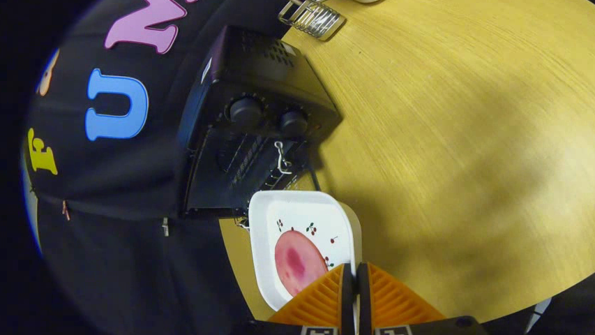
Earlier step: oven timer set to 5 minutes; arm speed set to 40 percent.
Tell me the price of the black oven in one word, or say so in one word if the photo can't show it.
Unknown
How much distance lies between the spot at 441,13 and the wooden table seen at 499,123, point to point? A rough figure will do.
Approx. 8 inches.
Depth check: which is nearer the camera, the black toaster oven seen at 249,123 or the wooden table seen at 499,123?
The wooden table.
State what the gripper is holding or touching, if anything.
The white container's edge
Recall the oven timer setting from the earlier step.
5 minutes
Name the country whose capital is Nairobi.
Kenya
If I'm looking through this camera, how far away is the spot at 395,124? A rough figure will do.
Approx. 10 inches.
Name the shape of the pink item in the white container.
Oval
